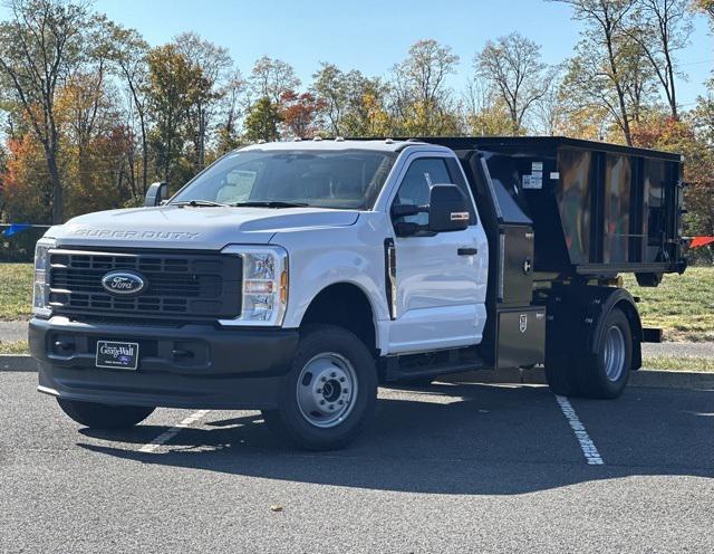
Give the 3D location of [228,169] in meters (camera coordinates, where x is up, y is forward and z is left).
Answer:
(0.90, 9.55, 1.07)

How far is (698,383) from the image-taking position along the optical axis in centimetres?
1162

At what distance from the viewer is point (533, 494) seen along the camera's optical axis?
22.0ft

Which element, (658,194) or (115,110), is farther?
(115,110)

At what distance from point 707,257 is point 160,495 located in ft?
132

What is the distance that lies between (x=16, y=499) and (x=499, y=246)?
4.79 metres

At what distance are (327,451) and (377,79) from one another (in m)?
69.3

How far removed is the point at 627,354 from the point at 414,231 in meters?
3.75

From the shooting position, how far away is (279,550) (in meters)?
5.39

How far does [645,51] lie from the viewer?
6128 centimetres

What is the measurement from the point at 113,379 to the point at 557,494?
3058 millimetres

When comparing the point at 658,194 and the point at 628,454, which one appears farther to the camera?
the point at 658,194

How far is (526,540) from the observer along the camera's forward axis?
5.64m

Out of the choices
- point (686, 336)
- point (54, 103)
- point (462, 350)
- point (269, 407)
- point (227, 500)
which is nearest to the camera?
point (227, 500)

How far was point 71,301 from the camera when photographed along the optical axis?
797 centimetres

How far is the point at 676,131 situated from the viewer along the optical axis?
55.7 meters

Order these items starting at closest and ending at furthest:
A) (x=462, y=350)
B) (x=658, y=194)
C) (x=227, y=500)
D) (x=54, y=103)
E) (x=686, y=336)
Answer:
(x=227, y=500) → (x=462, y=350) → (x=658, y=194) → (x=686, y=336) → (x=54, y=103)

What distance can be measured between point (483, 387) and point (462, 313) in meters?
2.76

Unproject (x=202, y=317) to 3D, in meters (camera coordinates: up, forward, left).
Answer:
(-0.27, 7.55, 1.02)

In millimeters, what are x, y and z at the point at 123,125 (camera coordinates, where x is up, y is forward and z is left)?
(9692, 73500, 14985)

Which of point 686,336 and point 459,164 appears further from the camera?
point 686,336

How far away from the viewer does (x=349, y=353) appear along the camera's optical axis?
26.3 ft

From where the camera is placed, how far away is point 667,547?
5547 mm
